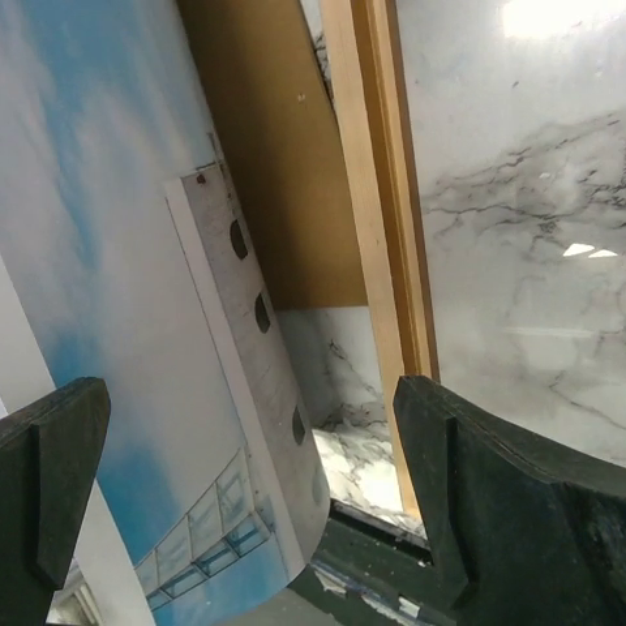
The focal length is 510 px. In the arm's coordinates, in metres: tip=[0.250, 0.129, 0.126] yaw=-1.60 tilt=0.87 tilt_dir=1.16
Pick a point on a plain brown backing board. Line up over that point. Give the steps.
Plain brown backing board: at (252, 52)
Where the gripper would land: (455, 261)
Gap right in the image ≈ -0.116 m
Gap up in the image ≈ 0.070 m
Image right, in the arm's axes = (cos(yaw), sin(yaw)) = (cos(-1.60), sin(-1.60)) = (-0.029, -1.000)
Image up, in the arm's axes = (-sin(yaw), cos(yaw)) = (1.000, -0.029)
Move = gap right × image right + gap up × image up = -0.116 × (-0.029, -1.000) + 0.070 × (1.000, -0.029) = (0.073, 0.114) m
Target = tip + move = (0.250, 0.129) + (0.073, 0.114) = (0.323, 0.243) m
Distance to move = √(0.073² + 0.114²) = 0.135 m
Lined up before the move (within 0.02 m)? 0.135 ≥ 0.02, so no
